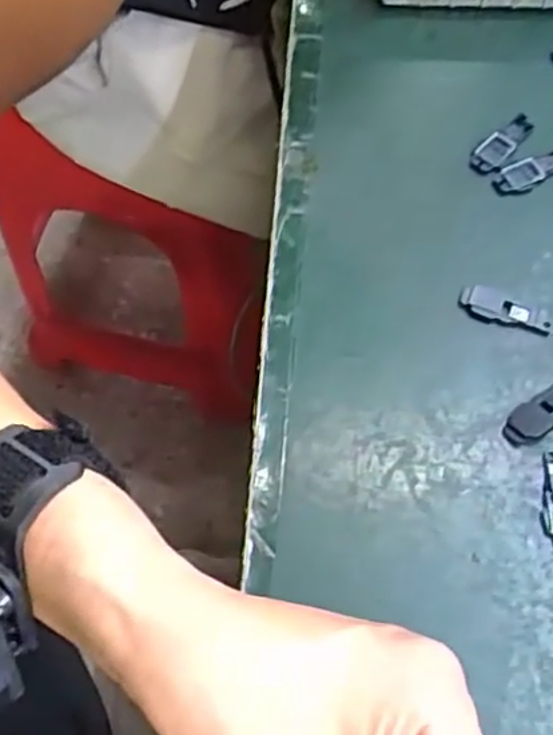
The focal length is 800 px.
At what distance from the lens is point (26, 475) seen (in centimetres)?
24.1

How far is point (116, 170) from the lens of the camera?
707 mm

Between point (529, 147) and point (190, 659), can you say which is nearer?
point (190, 659)

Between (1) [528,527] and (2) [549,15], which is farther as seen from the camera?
(2) [549,15]

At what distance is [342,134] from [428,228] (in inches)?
2.66

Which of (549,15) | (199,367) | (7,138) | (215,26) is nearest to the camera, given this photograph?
(549,15)

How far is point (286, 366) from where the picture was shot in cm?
34.7

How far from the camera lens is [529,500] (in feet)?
1.05

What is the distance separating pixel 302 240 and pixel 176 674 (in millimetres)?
226

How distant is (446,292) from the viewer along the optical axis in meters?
0.36

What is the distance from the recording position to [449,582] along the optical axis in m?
0.31

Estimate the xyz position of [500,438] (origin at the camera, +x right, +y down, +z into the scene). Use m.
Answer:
(0.093, 0.030, 0.331)

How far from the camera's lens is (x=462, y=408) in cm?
33.6

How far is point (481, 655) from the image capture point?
294mm

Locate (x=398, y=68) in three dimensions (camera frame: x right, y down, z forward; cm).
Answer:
(6.2, -15.2, 42.2)

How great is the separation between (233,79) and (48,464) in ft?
1.56

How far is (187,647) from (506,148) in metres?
0.30

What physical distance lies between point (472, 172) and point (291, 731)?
0.946 ft

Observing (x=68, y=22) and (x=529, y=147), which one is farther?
(x=68, y=22)

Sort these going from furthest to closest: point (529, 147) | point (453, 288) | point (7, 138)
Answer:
point (7, 138), point (529, 147), point (453, 288)

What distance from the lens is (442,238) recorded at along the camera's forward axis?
14.88 inches

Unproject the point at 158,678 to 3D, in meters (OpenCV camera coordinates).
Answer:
(-0.031, 0.082, 0.203)

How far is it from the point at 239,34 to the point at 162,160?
11.3 centimetres
